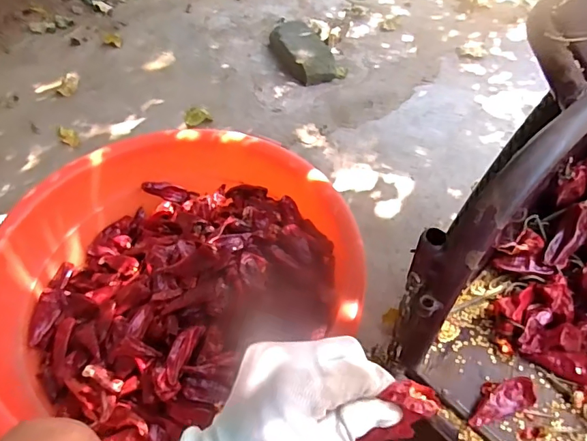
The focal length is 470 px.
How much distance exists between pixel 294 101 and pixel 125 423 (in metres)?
0.844

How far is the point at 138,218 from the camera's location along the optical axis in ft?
2.983

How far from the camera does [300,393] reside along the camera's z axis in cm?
26.0

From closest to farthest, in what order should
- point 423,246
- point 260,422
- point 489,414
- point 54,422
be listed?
1. point 260,422
2. point 423,246
3. point 54,422
4. point 489,414

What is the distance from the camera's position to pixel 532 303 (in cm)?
44.1

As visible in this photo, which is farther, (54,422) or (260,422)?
(54,422)

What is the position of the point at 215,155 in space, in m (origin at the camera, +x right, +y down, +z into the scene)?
(-0.146, -0.120, 0.875)

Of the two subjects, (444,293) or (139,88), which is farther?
(139,88)

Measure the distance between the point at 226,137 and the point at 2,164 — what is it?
588mm

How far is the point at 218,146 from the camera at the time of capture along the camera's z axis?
0.862 meters

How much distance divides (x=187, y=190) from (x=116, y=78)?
536mm

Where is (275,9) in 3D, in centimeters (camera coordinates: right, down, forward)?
(-5.5, -65.6, 146.1)

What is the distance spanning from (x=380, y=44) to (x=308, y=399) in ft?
4.326

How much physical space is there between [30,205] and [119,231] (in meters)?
0.159

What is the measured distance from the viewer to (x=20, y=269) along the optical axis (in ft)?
2.489

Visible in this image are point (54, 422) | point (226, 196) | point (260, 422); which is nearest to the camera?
point (260, 422)

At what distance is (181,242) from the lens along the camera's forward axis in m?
0.737

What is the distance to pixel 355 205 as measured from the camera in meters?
1.065

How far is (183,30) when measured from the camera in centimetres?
136.0

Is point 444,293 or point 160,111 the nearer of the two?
point 444,293

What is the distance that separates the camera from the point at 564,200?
0.472 metres

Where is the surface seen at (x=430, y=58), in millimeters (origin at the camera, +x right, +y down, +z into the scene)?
(400, -472, 1370)

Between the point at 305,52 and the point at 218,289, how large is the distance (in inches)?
30.87
